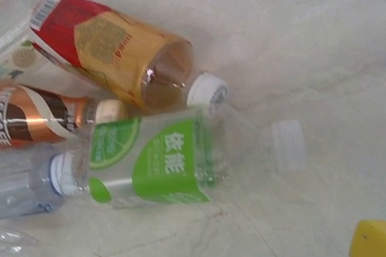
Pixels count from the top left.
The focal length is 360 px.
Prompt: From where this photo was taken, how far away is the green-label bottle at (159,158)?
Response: 222 millimetres.

